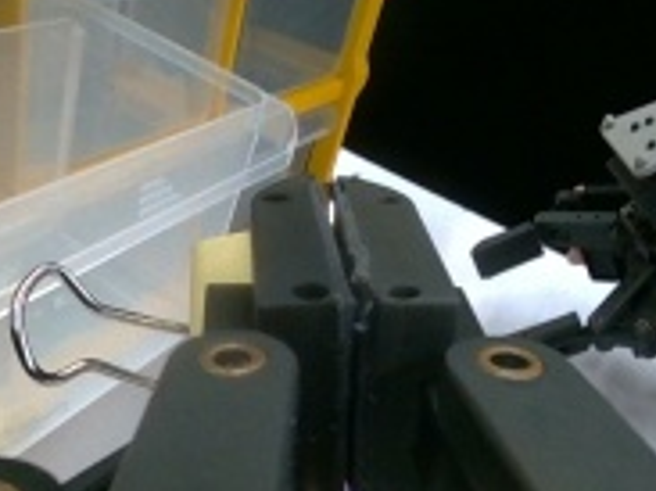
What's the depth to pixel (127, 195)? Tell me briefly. Looks like 15.2 centimetres.
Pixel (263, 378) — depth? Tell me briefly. Roughly 7.7 centimetres from the viewpoint.
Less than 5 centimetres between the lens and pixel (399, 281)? Nope.
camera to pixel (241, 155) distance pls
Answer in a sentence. Its depth is about 18.7 centimetres.
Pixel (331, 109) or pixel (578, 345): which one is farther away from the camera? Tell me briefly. Pixel (331, 109).
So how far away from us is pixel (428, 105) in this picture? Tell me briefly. 112.0 centimetres.
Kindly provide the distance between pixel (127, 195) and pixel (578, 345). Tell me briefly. ~31.1 centimetres
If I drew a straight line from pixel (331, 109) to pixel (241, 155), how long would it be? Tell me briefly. 28.7 centimetres or so.
